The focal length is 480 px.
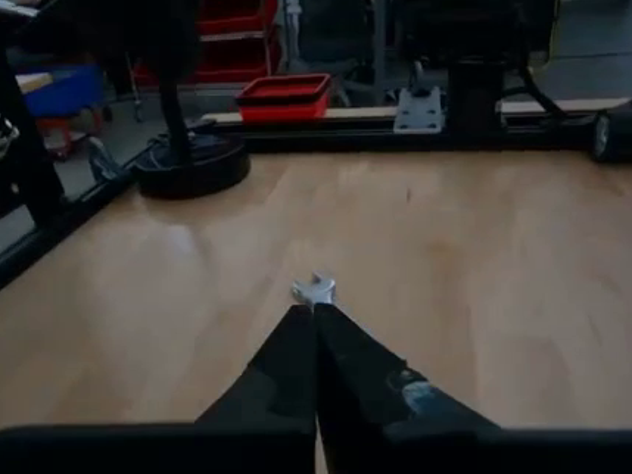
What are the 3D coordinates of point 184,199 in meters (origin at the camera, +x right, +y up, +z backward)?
(-0.135, 0.039, -0.481)

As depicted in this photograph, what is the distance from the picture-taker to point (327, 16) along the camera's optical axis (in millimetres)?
3363

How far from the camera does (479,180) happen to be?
0.467m

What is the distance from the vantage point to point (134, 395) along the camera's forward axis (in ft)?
0.832

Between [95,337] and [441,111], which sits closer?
[95,337]

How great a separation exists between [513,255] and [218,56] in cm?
338.8

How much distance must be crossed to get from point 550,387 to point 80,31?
308mm

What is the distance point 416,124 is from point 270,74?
9.995 feet

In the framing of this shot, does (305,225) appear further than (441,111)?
No

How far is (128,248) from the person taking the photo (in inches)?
15.81

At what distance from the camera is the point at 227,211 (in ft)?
1.474

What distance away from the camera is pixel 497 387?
24.8 centimetres

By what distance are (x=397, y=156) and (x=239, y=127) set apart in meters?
0.214

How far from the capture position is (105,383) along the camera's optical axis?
0.262 metres

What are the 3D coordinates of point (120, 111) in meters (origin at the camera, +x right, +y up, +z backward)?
(-1.475, 0.949, -3.465)

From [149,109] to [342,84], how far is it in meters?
1.441

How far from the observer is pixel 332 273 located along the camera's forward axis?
0.348m

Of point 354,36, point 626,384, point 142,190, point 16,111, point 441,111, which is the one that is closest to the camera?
point 626,384

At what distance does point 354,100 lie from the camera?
3.472 metres

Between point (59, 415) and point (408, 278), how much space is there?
0.232 m

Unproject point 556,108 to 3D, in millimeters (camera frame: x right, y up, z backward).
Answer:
(247, 134, -521)

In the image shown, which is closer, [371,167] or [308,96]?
[371,167]

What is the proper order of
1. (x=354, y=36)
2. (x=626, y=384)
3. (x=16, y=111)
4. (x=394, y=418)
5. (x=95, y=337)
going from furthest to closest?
(x=354, y=36) → (x=16, y=111) → (x=95, y=337) → (x=626, y=384) → (x=394, y=418)
